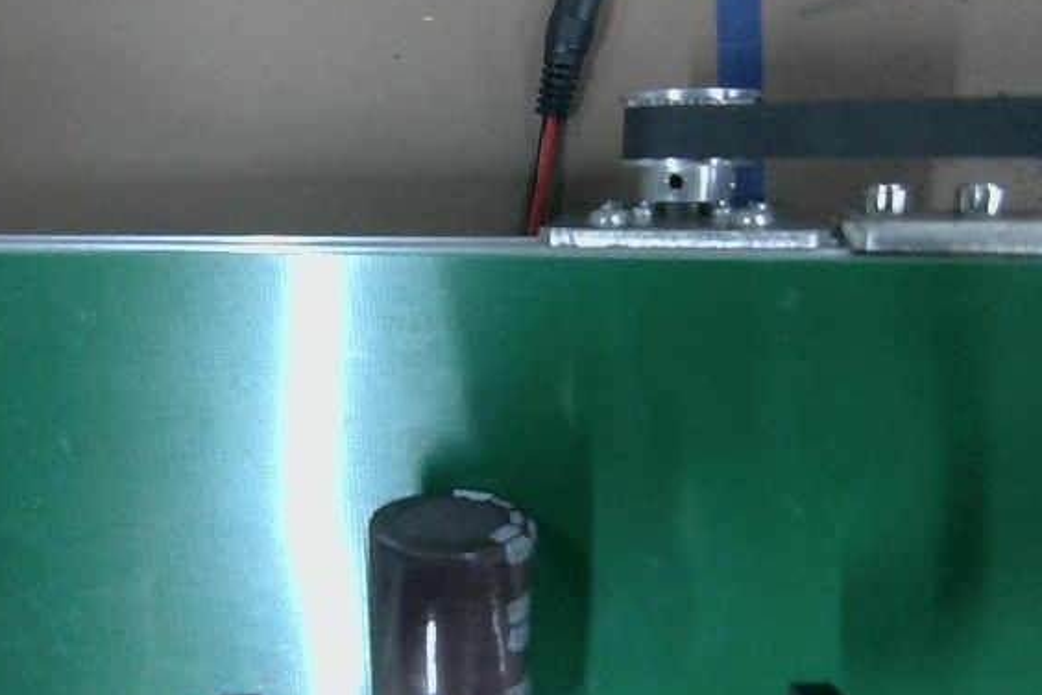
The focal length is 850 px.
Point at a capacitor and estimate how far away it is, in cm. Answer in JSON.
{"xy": [448, 555], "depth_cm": 14.0}
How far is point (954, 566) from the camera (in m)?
0.147
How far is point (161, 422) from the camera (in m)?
0.178
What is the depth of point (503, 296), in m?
0.154
